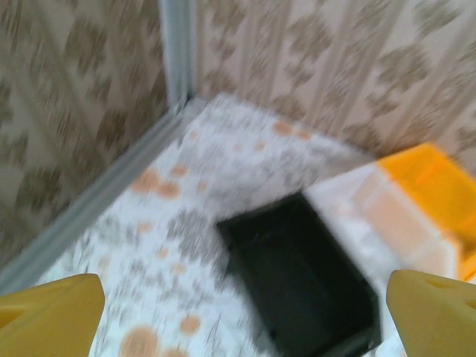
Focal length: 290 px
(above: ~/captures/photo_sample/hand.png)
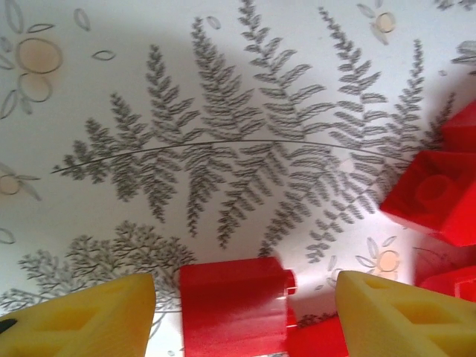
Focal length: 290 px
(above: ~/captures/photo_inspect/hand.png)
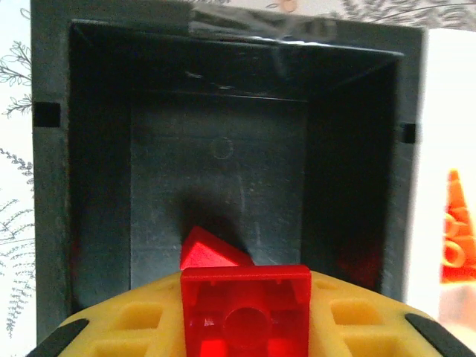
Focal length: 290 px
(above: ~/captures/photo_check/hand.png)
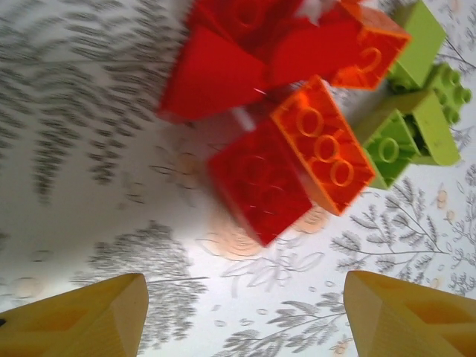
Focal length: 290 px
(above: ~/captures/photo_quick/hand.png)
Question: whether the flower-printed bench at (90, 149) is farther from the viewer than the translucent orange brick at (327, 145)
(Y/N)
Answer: N.

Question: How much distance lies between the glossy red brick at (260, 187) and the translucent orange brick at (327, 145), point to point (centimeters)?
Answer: Somewhere around 4.1 centimetres.

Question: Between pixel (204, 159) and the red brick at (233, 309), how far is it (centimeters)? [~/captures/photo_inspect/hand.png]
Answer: roughly 5.5 centimetres

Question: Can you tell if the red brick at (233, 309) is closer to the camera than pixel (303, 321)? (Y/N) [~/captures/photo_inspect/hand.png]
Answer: Y.

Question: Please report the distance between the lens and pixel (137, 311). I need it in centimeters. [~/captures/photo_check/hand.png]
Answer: Around 7.1 centimetres.

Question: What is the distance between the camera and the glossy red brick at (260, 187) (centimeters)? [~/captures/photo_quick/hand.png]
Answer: About 12.7 centimetres from the camera.

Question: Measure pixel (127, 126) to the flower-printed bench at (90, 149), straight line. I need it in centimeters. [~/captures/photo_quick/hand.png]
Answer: approx 1.8 centimetres

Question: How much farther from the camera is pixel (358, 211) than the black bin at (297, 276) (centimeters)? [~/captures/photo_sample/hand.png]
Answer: It's 7.3 centimetres deeper.

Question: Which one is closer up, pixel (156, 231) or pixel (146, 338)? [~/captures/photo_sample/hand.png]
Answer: Pixel (146, 338) is the nearer one.

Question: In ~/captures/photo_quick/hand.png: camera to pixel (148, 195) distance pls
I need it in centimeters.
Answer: I'd estimate 12.9 centimetres.

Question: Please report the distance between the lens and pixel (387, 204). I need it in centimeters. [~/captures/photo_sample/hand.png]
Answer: It's about 39.0 centimetres away.

